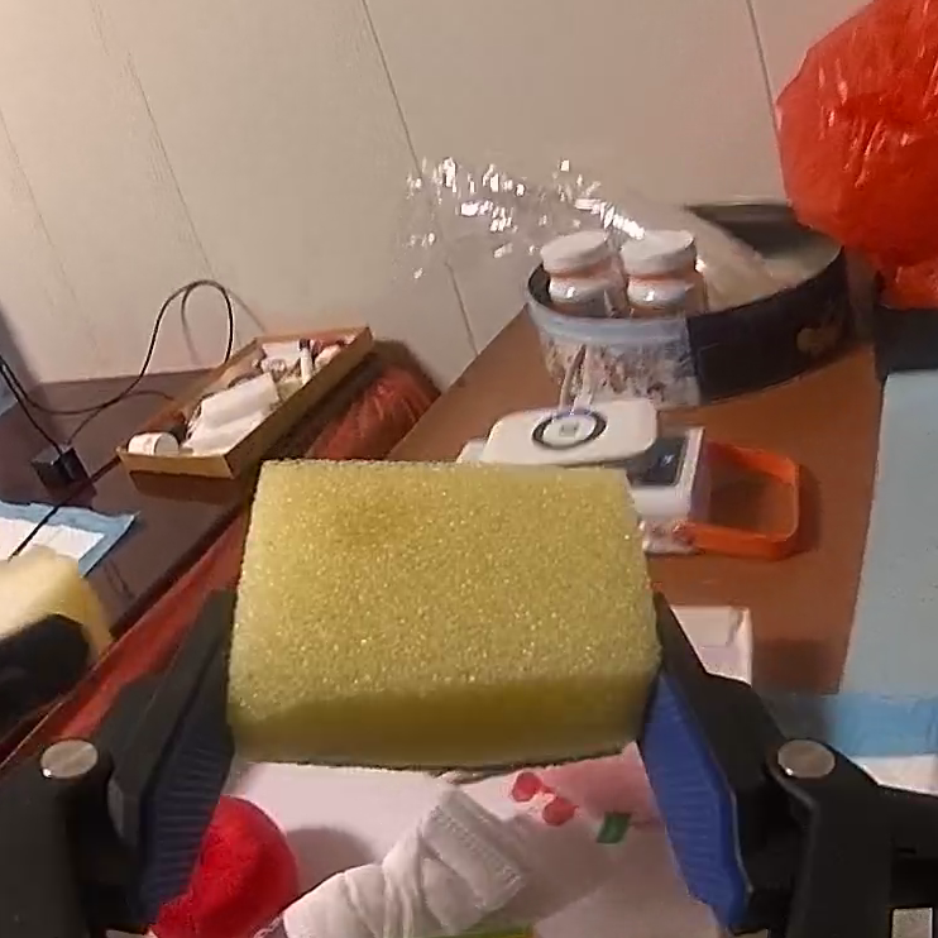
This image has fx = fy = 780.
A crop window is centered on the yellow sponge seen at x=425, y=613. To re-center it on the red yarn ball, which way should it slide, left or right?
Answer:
left
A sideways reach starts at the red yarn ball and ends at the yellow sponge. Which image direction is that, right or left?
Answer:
right
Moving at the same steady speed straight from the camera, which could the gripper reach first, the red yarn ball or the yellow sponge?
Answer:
the yellow sponge
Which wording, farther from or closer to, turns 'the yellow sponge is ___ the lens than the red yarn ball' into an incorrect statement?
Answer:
farther from
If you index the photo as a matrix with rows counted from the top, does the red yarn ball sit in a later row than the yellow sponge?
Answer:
yes
